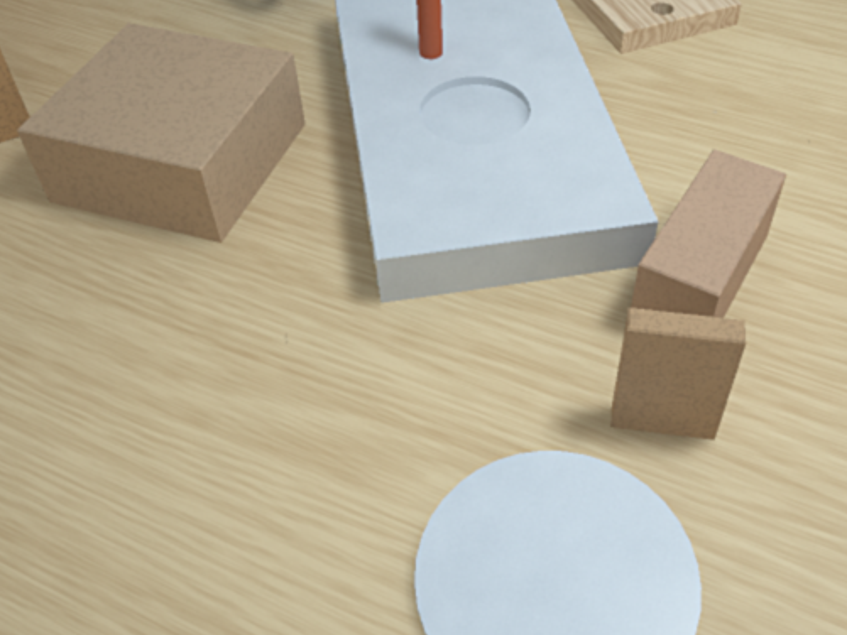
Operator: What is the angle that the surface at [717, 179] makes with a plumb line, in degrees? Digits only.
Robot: 90
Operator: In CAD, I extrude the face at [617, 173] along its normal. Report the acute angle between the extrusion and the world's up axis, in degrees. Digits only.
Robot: 0
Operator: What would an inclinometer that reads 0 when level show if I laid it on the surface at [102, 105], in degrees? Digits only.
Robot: 0
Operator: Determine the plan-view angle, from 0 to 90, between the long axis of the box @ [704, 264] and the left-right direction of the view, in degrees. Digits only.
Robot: 57
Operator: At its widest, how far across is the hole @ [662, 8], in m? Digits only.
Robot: 0.013
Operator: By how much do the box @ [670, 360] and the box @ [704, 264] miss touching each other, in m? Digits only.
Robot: 0.029
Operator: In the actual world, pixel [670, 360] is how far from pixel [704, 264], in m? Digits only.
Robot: 0.057
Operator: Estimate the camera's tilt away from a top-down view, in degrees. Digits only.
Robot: 40
